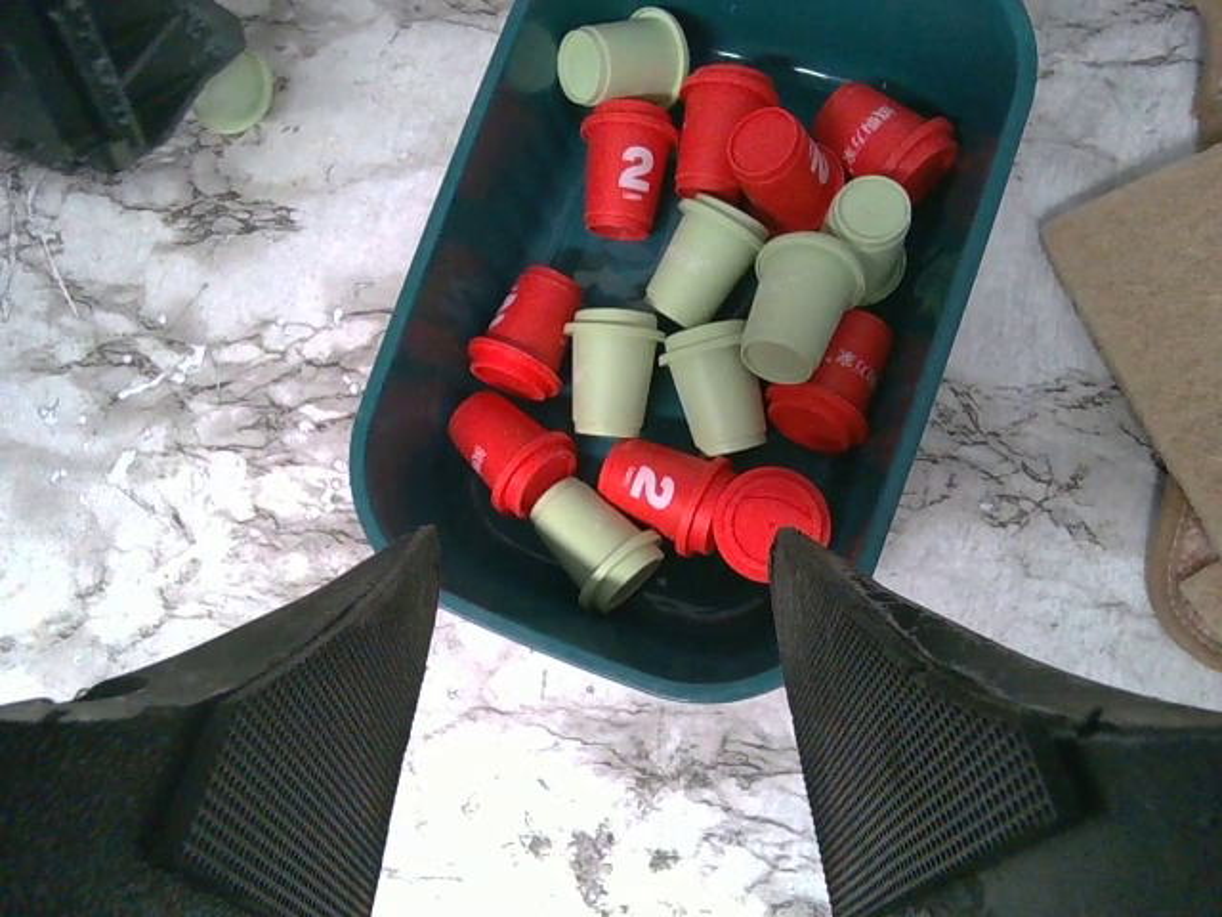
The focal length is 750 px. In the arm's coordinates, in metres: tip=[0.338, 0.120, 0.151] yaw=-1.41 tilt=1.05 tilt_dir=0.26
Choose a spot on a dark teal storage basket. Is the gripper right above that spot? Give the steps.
Dark teal storage basket: pixel (694, 639)
Spot straight below the gripper: (656, 569)
Offset right in the image ~ 0.011 m
Offset up in the image ~ -0.024 m
Image right, in the arm's axes = (cos(yaw), sin(yaw)) = (cos(-1.41), sin(-1.41)) = (0.160, -0.987)
Image up, in the arm's axes = (-sin(yaw), cos(yaw)) = (0.987, 0.160)
Move = offset right * image right + offset up * image up = 0.011 * (0.160, -0.987) + (-0.024) * (0.987, 0.160) = (-0.022, -0.015) m
Goal = tip + move = (0.338, 0.120) + (-0.022, -0.015) = (0.316, 0.105) m
Distance to move = sqrt((-0.022)**2 + (-0.015)**2) = 0.027 m
Lined up (within 0.02 m)? 0.027 >= 0.02, so no
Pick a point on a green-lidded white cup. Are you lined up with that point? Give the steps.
Green-lidded white cup: pixel (715, 247)
Spot straight below the gripper: (656, 569)
Offset right in the image ~ 0.024 m
Offset up in the image ~ 0.109 m
Image right, in the arm's axes = (cos(yaw), sin(yaw)) = (cos(-1.41), sin(-1.41)) = (0.160, -0.987)
Image up, in the arm's axes = (-sin(yaw), cos(yaw)) = (0.987, 0.160)
Move = offset right * image right + offset up * image up = 0.024 * (0.160, -0.987) + 0.109 * (0.987, 0.160) = (0.111, -0.006) m
Goal = tip + move = (0.338, 0.120) + (0.111, -0.006) = (0.449, 0.114) m
Distance to move = sqrt(0.111**2 + (-0.006)**2) = 0.111 m
Lined up (within 0.02 m)? 0.111 >= 0.02, so no
